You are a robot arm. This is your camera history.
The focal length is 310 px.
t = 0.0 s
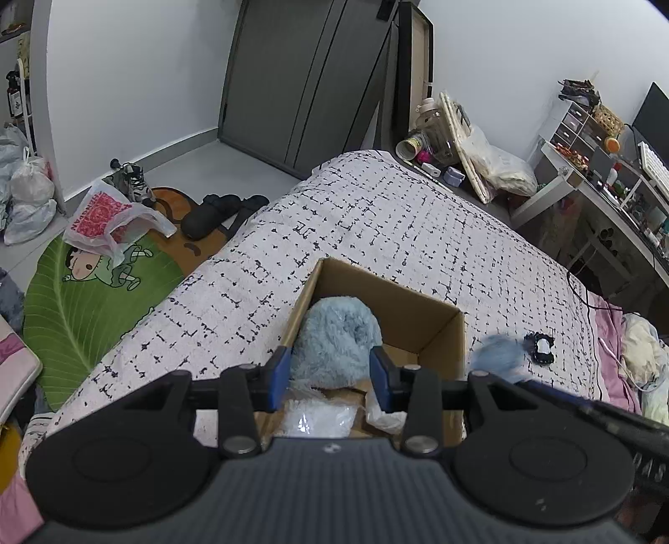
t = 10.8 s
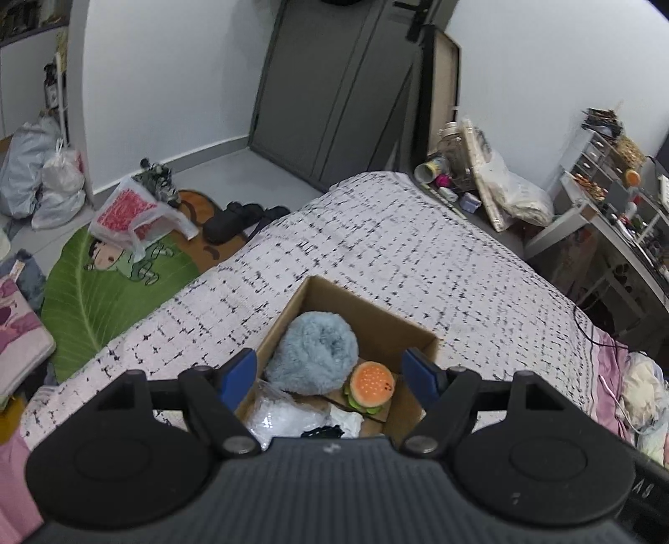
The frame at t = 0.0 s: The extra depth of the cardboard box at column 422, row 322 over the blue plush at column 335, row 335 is 6.2 centimeters.
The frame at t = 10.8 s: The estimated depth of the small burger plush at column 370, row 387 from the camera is 31.4 centimeters.
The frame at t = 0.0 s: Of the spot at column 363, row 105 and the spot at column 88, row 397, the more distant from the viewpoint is the spot at column 363, row 105.
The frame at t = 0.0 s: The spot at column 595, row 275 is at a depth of 97.9 centimeters.
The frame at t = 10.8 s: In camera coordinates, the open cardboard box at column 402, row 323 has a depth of 31.5 centimeters.
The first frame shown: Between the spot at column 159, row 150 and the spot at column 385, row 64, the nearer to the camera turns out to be the spot at column 385, row 64.
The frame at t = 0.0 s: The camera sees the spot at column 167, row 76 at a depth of 93.9 centimeters.
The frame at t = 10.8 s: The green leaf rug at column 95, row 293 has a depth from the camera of 76.2 centimeters.
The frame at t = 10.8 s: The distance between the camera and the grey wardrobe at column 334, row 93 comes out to 118.7 centimeters.
